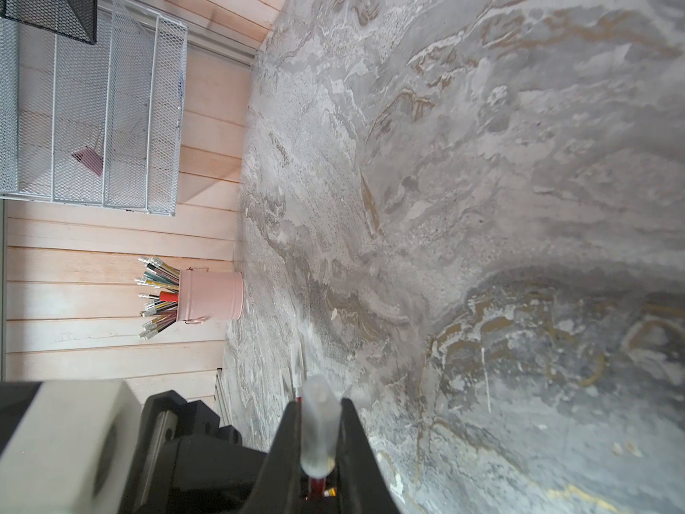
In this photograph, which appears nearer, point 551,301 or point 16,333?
point 551,301

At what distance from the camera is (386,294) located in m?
0.201

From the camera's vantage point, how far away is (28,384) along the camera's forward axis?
0.226 feet

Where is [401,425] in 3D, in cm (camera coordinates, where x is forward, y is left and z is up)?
(18.4, -3.6, -9.9)

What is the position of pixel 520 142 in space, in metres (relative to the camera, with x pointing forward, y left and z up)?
(0.131, -0.077, 0.046)

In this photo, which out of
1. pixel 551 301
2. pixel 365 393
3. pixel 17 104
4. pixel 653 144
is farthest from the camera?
pixel 17 104

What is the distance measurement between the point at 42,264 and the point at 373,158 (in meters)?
0.698

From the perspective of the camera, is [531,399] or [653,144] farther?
[531,399]

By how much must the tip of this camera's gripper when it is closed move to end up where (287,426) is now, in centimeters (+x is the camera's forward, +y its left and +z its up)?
(-2.3, 0.8, 0.9)

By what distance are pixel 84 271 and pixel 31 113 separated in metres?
0.282

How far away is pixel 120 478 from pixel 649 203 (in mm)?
177

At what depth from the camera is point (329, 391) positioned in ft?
0.289

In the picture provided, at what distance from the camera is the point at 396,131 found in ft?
0.655

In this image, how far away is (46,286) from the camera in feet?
1.758

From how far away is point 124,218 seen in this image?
57.8cm

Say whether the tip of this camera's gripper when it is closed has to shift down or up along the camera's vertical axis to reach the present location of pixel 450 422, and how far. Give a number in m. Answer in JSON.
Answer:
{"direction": "down", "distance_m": 0.031}

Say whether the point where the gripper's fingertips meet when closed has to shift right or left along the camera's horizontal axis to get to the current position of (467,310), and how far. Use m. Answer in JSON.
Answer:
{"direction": "right", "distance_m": 0.069}

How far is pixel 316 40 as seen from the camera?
1.052 ft

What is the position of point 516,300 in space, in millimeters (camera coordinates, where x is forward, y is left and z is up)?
(130, -74, -17)

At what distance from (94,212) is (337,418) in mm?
707

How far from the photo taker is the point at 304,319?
0.314 metres

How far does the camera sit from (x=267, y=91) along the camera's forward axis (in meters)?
0.491

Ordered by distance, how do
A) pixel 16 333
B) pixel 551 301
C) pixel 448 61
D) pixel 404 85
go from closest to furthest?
pixel 551 301
pixel 448 61
pixel 404 85
pixel 16 333

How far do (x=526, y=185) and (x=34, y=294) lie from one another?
2.661 feet

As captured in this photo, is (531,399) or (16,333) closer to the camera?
(531,399)

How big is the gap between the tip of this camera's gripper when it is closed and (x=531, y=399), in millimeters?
87

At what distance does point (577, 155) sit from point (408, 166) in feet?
0.294
